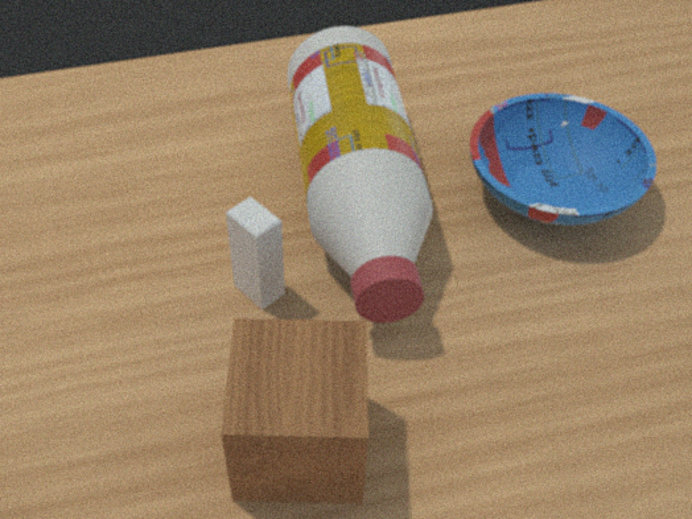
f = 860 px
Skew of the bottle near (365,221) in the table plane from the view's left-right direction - 82°
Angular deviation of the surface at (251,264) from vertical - 0°
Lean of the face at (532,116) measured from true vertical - 33°
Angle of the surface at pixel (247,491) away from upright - 0°
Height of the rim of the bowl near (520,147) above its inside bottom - 2.6 centimeters
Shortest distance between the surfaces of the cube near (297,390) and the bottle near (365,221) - 2.7 centimeters
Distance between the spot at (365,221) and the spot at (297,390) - 9.5 centimeters
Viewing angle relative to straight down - 42°
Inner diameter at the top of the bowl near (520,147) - 8.4 centimeters
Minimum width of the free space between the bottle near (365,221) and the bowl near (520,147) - 2.8 centimeters
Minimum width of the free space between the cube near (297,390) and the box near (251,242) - 4.5 centimeters
